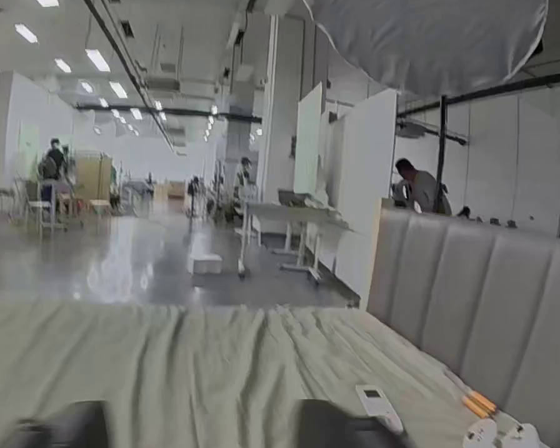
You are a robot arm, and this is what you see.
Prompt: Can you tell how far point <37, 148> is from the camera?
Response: 635 centimeters

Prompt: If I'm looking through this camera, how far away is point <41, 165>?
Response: 522 centimeters

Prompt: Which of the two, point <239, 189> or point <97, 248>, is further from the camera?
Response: point <239, 189>

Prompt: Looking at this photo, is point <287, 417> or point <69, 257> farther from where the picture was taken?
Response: point <69, 257>

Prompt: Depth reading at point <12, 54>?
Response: 552 centimeters

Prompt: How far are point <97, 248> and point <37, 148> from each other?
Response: 434 centimeters

